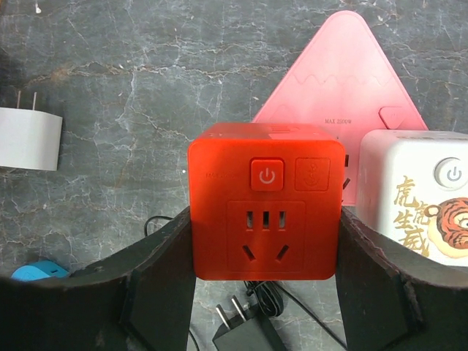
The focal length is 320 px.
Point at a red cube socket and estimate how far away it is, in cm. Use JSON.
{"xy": [265, 202], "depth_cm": 12.0}
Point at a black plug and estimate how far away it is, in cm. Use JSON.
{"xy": [243, 329], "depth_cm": 20.4}
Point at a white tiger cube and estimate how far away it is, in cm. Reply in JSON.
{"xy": [437, 198], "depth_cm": 13.4}
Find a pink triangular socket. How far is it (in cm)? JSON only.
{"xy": [343, 80], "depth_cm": 18.5}
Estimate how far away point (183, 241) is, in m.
0.11
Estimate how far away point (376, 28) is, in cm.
22.8
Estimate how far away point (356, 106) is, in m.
0.19
